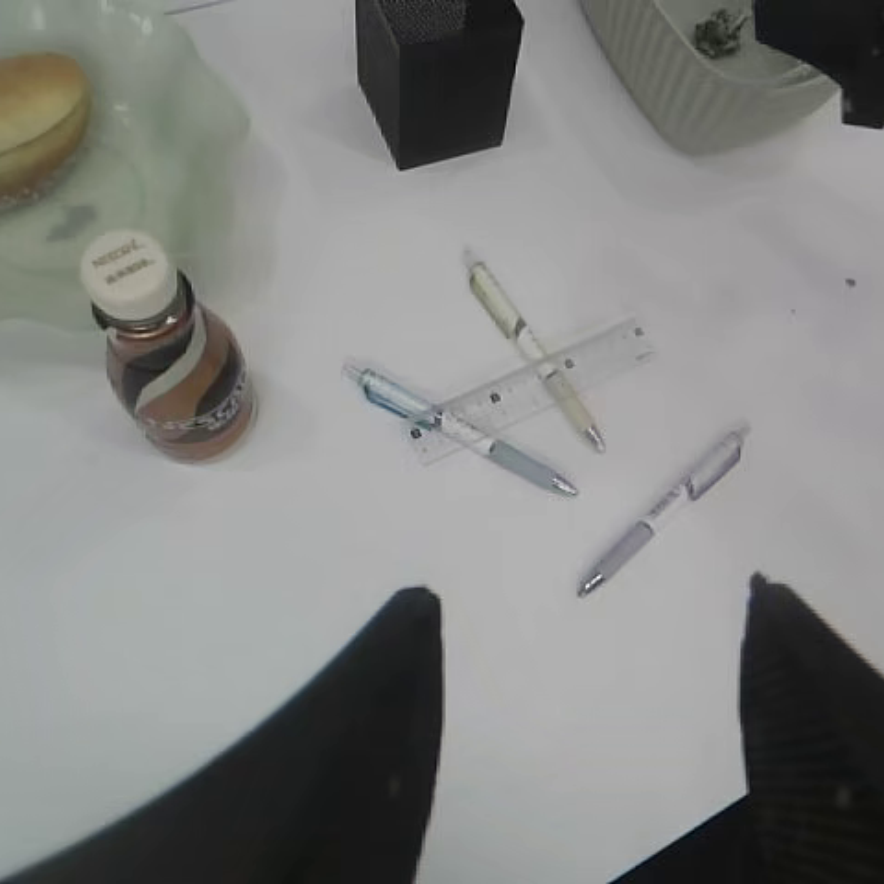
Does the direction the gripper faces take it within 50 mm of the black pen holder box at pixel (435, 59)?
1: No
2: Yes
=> 1: No
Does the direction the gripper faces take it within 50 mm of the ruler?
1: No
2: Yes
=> 1: No
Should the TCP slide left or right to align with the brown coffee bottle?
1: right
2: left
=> 2: left
